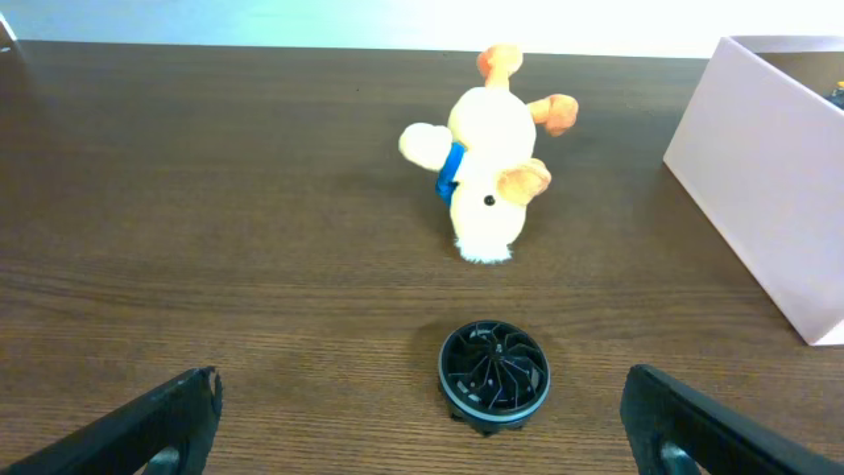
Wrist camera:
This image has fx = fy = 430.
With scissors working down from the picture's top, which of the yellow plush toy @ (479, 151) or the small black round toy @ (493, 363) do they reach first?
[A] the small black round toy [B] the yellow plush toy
[B]
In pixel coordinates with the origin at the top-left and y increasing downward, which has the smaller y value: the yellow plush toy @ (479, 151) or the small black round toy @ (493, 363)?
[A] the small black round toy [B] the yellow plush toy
[B]
